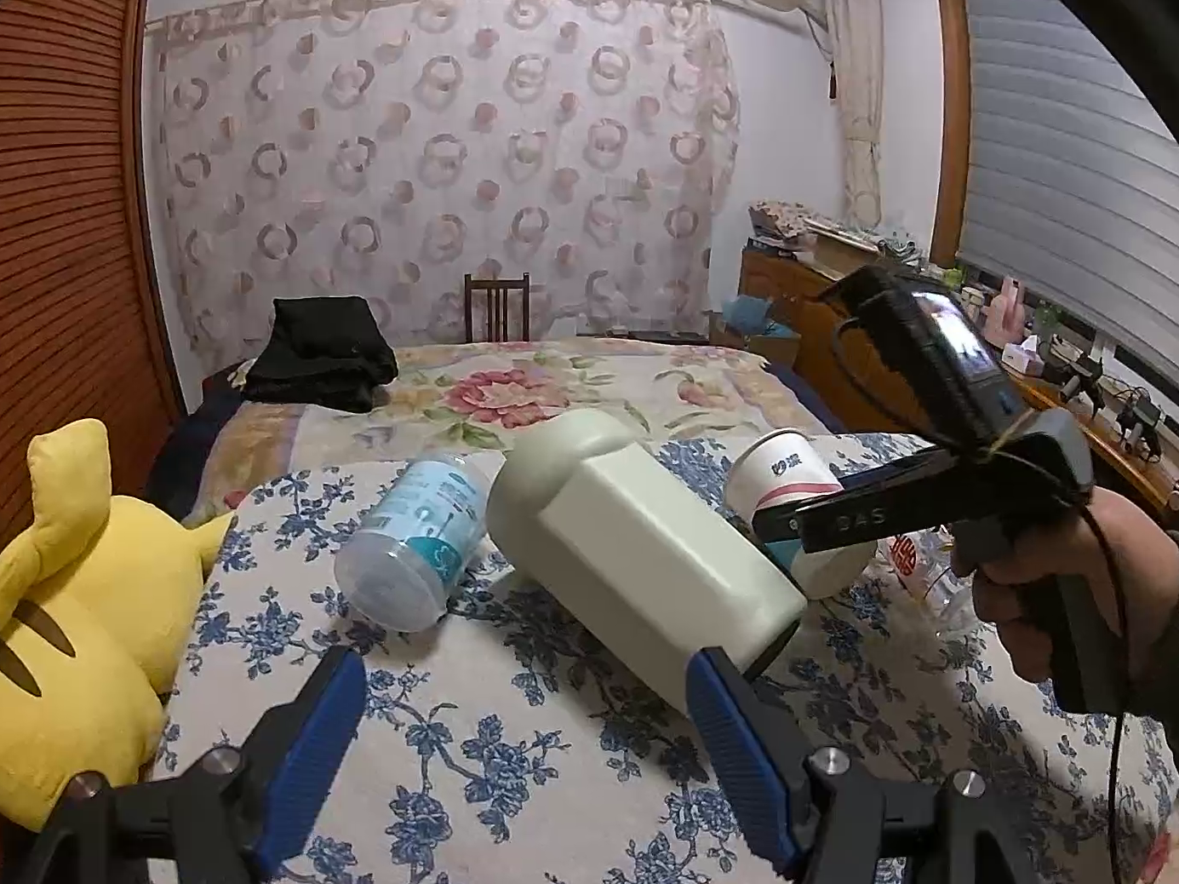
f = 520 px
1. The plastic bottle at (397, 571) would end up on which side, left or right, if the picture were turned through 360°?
Left.
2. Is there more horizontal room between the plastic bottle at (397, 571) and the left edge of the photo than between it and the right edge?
No.
